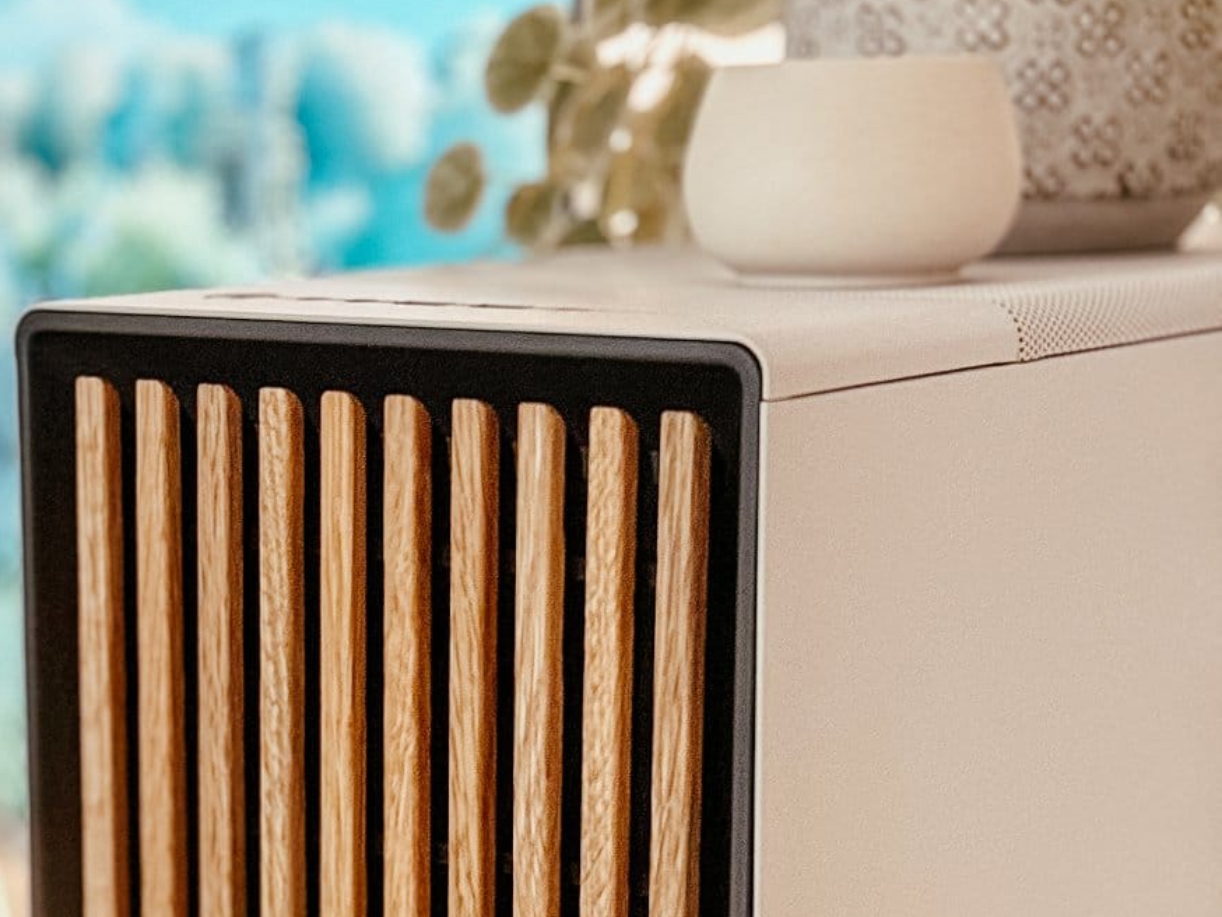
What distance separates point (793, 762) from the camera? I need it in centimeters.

134.0 cm.

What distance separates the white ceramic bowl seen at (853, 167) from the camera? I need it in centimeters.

141.3 cm.

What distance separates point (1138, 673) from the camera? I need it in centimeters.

145.3 cm.

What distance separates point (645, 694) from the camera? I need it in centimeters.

135.7 cm.

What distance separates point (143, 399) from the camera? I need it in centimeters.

141.2 cm.

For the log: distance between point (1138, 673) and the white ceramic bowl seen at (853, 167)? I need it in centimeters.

Looks like 16.7 cm.

